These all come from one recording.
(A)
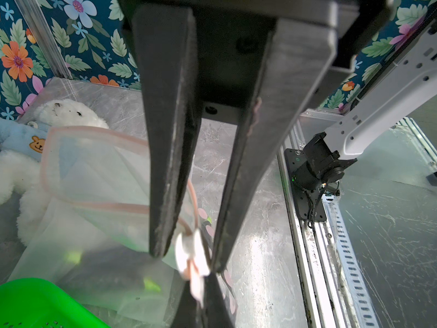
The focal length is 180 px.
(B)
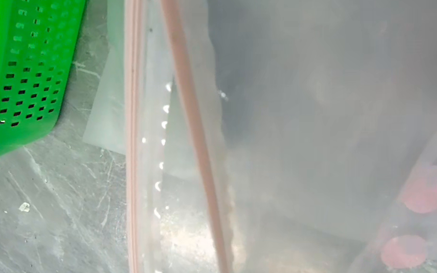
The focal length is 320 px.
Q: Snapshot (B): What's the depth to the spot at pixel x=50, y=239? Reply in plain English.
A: Somewhere near 29.7 cm.
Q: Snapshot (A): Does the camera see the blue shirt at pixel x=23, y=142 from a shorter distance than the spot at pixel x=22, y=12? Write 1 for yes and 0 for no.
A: 1
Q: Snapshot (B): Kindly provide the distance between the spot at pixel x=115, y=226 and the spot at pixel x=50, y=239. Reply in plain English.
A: Roughly 7.6 cm in a straight line.
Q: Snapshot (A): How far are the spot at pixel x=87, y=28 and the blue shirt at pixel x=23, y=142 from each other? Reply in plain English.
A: I'd say 37.5 cm.
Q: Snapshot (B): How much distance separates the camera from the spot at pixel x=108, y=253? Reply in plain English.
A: 27.7 cm from the camera.
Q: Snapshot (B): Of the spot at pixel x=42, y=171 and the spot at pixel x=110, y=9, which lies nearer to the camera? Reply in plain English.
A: The spot at pixel x=110, y=9, I think.
